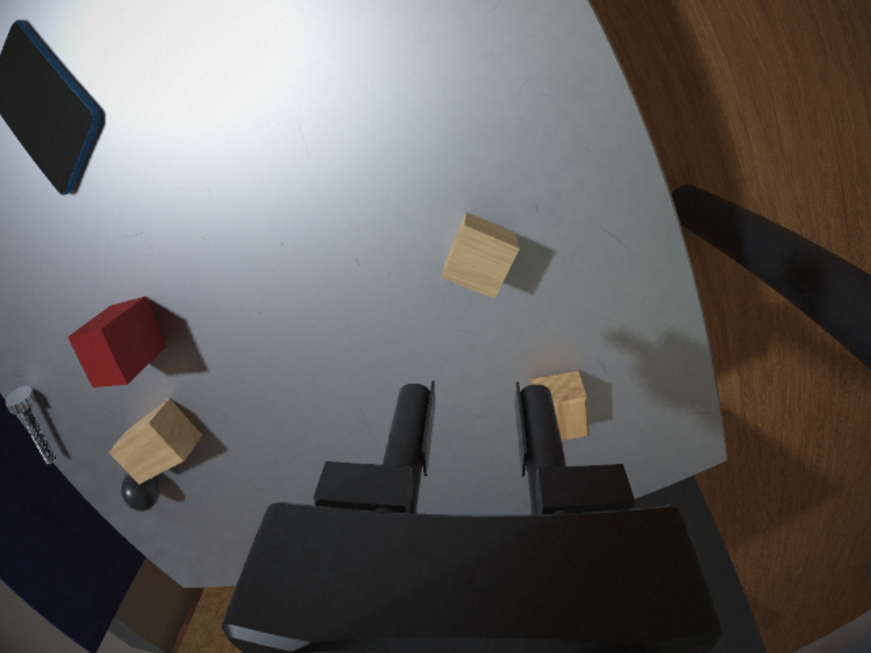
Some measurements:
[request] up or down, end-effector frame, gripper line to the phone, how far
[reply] 0.132 meters up
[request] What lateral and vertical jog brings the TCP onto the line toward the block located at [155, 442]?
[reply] 0.248 meters left / 0.131 meters down
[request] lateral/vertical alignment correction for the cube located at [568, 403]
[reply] 0.054 meters right / 0.075 meters down
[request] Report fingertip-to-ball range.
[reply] 0.384 meters
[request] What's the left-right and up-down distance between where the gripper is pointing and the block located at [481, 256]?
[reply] 0.002 meters right / 0.011 meters up
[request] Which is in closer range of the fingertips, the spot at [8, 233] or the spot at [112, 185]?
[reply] the spot at [112, 185]
